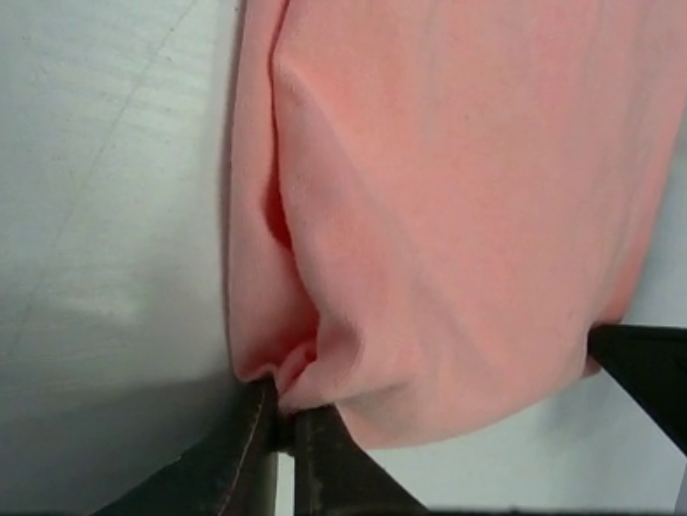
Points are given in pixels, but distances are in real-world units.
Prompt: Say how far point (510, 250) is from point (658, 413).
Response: 0.118 m.

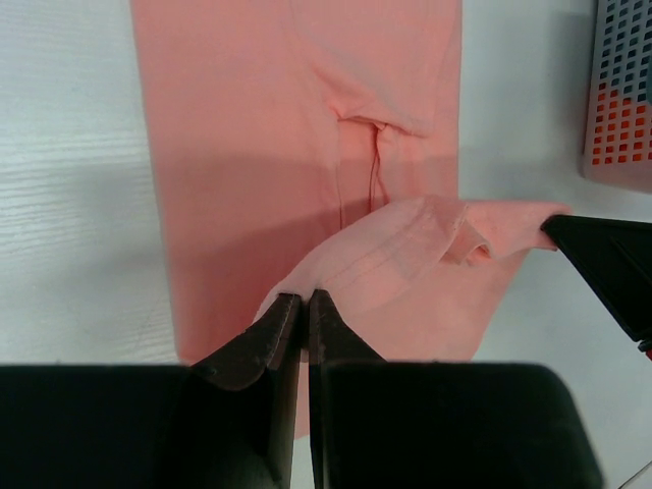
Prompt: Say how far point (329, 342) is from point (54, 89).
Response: 0.198 m.

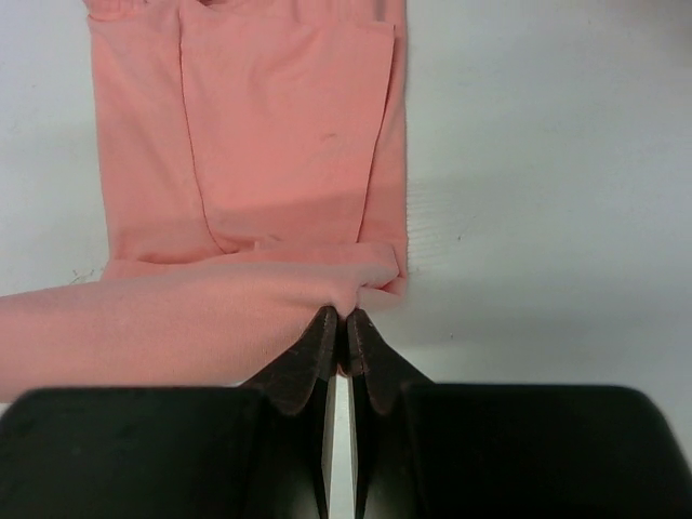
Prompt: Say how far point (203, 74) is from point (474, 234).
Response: 0.233 m.

